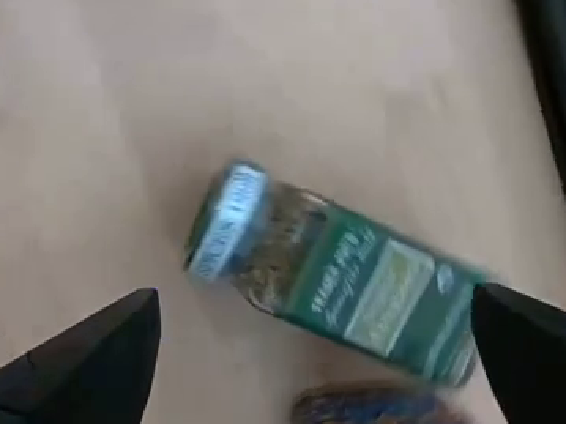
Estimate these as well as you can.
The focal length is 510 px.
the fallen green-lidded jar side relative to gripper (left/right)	right
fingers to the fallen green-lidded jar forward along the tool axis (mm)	47
